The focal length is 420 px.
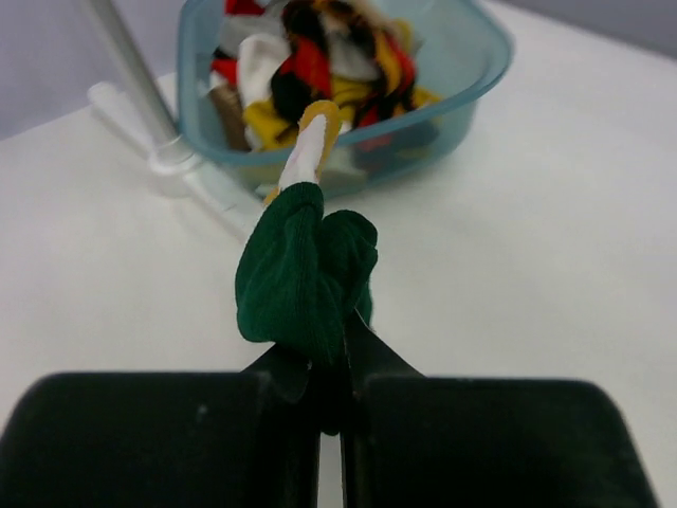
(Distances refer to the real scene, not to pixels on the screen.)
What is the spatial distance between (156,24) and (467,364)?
1.686 ft

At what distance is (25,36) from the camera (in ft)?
1.406

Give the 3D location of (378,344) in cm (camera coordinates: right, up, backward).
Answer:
(0.9, -2.1, -9.9)

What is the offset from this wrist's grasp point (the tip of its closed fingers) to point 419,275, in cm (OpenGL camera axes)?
(5.8, 0.5, -13.6)

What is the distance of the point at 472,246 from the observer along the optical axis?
0.972 ft

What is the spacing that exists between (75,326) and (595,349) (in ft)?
1.103

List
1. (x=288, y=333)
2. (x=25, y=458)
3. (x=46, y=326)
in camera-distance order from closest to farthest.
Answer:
(x=25, y=458) < (x=288, y=333) < (x=46, y=326)

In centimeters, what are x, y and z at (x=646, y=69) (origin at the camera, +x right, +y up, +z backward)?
(31.1, 18.9, -41.5)

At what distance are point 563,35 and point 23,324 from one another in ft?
1.969

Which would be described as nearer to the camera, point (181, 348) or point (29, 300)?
point (181, 348)

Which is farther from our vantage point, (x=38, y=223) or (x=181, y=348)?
(x=38, y=223)

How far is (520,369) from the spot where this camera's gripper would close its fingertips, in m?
0.147

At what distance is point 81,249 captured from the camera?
333 millimetres

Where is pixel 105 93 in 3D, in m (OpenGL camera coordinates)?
(-0.253, 0.176, -0.444)

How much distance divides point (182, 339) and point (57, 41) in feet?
1.288

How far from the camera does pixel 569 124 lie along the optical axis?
372 mm

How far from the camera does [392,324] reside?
0.264m

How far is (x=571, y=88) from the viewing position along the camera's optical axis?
0.407 meters

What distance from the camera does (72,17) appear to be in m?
0.441

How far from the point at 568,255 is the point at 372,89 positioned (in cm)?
19.0

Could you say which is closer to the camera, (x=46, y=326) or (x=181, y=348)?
(x=181, y=348)

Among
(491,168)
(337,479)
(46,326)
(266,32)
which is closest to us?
(337,479)

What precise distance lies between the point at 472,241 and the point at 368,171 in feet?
0.298

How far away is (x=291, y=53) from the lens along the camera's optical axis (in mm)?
304

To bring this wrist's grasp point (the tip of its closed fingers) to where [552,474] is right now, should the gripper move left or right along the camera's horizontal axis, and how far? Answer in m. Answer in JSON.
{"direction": "right", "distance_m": 0.019}

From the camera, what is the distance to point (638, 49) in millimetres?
441

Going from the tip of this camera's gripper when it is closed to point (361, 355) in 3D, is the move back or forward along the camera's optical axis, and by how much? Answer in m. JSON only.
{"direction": "back", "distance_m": 0.058}
